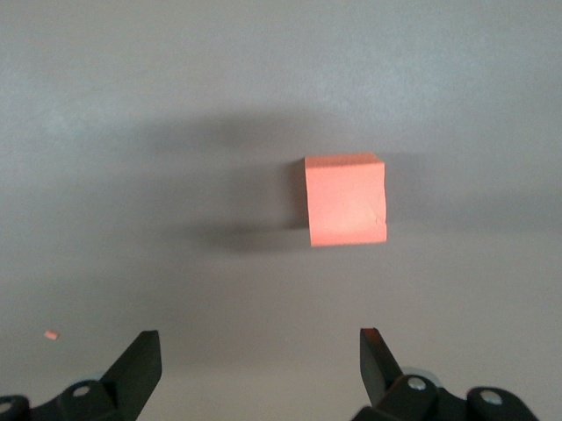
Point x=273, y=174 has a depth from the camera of 322 millimeters.
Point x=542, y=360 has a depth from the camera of 355 millimeters.
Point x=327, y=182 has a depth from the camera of 267 millimeters.
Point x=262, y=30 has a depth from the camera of 286 millimeters.
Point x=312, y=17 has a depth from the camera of 281 millimeters.
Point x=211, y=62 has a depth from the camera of 297 millimeters.
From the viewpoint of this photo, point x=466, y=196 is 313 millimeters away.
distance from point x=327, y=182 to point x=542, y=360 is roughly 311 millimeters
